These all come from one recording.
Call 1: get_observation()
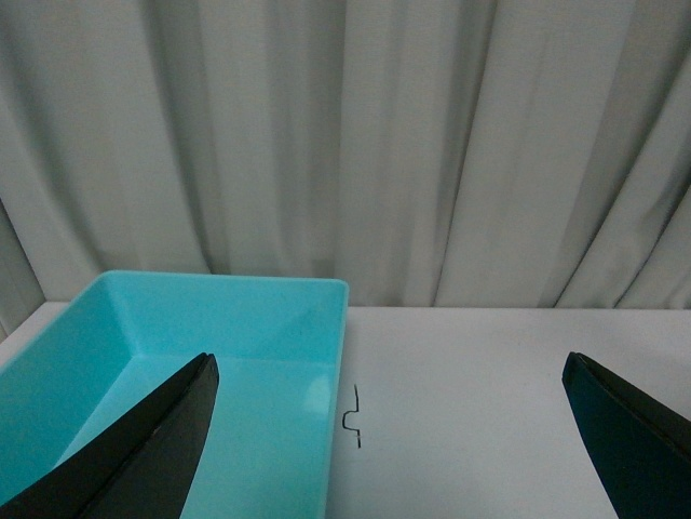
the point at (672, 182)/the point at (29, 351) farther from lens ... The point at (672, 182)
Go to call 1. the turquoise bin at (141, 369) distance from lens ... 44.8 cm
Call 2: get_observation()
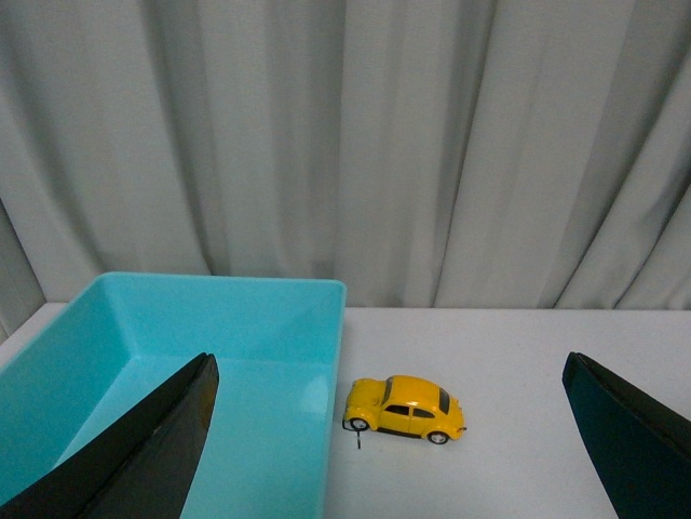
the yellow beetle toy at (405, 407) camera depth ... 37.0 cm
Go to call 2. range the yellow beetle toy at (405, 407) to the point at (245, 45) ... 34.1 cm
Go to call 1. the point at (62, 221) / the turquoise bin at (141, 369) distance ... 18.6 cm
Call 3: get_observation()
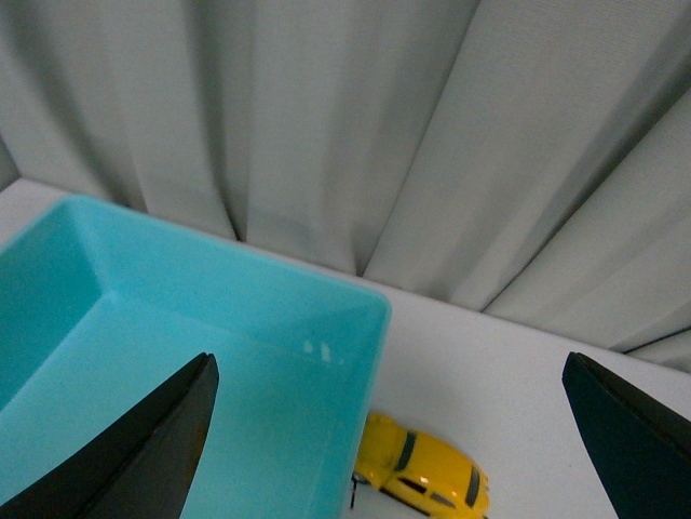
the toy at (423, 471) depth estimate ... 28.7 cm
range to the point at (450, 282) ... 42.1 cm
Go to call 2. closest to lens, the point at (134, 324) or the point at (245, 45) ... The point at (245, 45)
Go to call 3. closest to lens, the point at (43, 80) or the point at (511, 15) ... The point at (511, 15)
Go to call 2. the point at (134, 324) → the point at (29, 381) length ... 11.8 cm
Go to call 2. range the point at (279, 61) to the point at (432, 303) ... 33.7 cm
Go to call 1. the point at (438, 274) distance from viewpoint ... 53.2 cm
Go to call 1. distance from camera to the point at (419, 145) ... 42.7 cm
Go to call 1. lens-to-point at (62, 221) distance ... 46.9 cm
